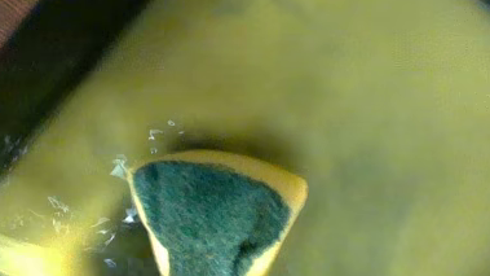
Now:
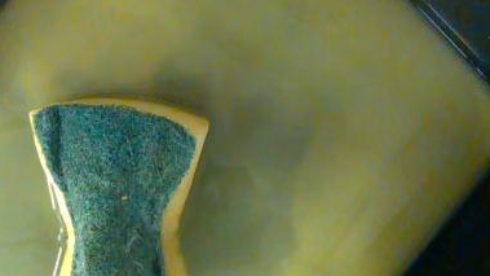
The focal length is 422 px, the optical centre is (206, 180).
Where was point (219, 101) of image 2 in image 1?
[315, 157]
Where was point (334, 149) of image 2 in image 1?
[439, 213]
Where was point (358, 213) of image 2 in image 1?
out of view
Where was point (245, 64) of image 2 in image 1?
[345, 119]
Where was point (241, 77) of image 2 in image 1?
[340, 132]
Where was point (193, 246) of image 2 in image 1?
out of view
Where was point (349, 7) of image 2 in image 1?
[464, 61]
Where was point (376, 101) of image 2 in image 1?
out of view
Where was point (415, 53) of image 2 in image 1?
out of view
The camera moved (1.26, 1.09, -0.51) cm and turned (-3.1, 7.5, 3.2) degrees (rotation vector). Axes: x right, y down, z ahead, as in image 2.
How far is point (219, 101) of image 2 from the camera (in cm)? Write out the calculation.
Same point in image 1: (315, 157)
Lens distortion: small
With the camera's turn undone = (315, 157) rotated by (3.1, -7.5, -3.2) degrees = (256, 130)
Parallax in x = 256 - 219 = 37 px
Pixels from centre = 256 - 206 = 50 px
Depth = (focal length · move right - pixels from centre · move ahead) / parallax = (422 · 1.26 - 50 · (-0.51)) / 37 = (531.72 - (-25.5)) / 37 = 557.22 / 37 = 15.1 cm
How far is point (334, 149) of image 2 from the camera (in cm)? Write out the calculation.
Same point in image 1: (439, 213)
Lens distortion: small
With the camera's turn undone = (439, 213) rotated by (3.1, -7.5, -3.2) degrees = (372, 178)
Parallax in x = 372 - 334 = 38 px
Pixels from centre = 372 - 206 = 166 px
Depth = (focal length · move right - pixels from centre · move ahead) / parallax = (422 · 1.26 - 166 · (-0.51)) / 38 = (531.72 - (-84.66)) / 38 = 616.38 / 38 = 16.2 cm
